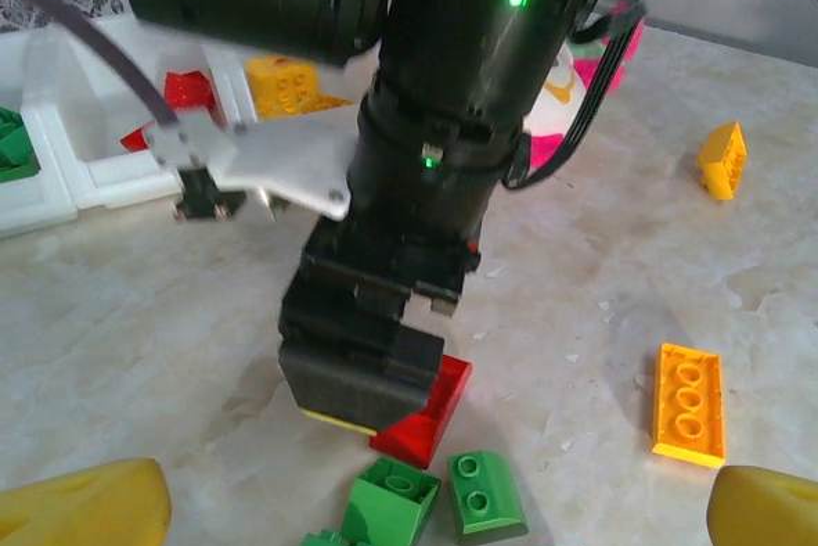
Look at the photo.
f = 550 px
Operator: Which border of the frame, left or right, lies furthest from the small orange plastic brick located at <687, 426>?
Robot: left
Operator: If I tell someone standing where the camera is to look right of the green brick located at <490, 516> to find the small orange plastic brick located at <687, 426>, is that correct advice?
Robot: yes
